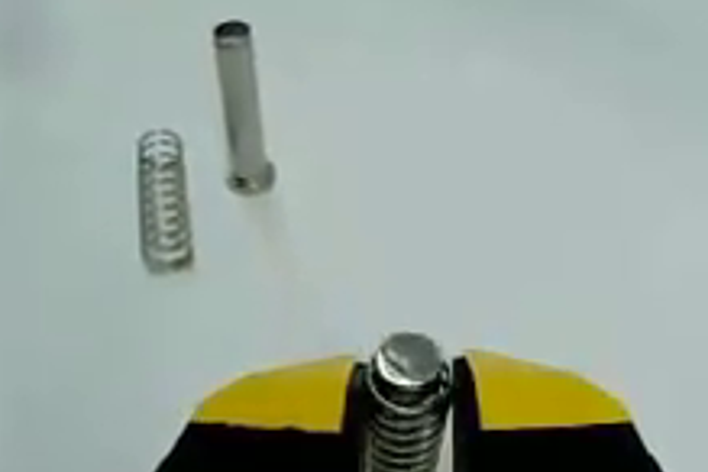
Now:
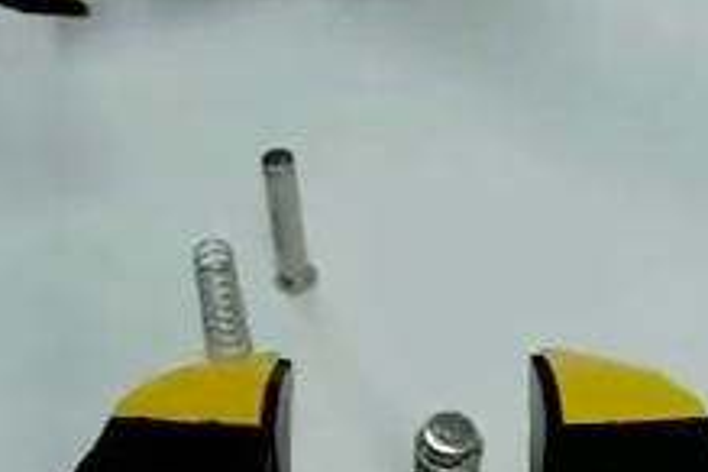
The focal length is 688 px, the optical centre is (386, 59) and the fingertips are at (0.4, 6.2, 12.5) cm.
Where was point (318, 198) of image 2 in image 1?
[280, 94]
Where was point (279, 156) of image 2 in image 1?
[234, 28]
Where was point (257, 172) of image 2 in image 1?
[210, 50]
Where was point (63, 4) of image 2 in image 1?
out of view
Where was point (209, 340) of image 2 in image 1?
[144, 243]
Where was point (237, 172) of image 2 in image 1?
[197, 63]
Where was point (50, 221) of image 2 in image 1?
out of view
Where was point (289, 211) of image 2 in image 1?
[246, 98]
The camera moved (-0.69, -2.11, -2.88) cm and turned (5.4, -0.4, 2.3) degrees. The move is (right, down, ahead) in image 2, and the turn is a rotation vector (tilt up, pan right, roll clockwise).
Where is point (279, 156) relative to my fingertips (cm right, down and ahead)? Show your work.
Match in image 1: (234, 28)
Lens distortion: small
With the camera's turn undone = (234, 28) rotated by (-5.4, 0.4, -2.3) degrees = (239, 99)
Disparity in y = 99 - 156 = -57 px
Pixels from centre = 99 - 59 = 40 px
Depth = (focal length * move down - pixels from centre * move ahead) / disparity = (688 * (-2.11) - 40 * (-2.88)) / (-57) = (-1451.68 - (-115.2)) / (-57) = -1336.48 / (-57) = 23.4 cm
Right of the camera = (x - centre x) * depth / focal length = (279 - 386) * 23.4 / 688 = -3.6 cm
Down from the camera = (y - centre y) * depth / focal length = (156 - 59) * 23.4 / 688 = 3.3 cm
From the fingertips = (right, down, depth) - fingertips = (-3.6, 3.3, 23.4) - (0.4, 6.2, 12.5) = (-4.0, -2.9, 10.9) cm
Would closing now pinch that exact spot? no
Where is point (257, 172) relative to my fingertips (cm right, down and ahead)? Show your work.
Match in image 1: (210, 50)
Lens distortion: too large to triangulate
Depth ~ 31.9 cm
Right of the camera ~ -6.1 cm
Down from the camera ~ 5.4 cm
From the fingertips = (right, down, depth) - fingertips = (-6.1, 5.4, 31.9) - (0.4, 6.2, 12.5) = (-6.5, -0.8, 19.4) cm
Would closing now pinch that exact spot? no
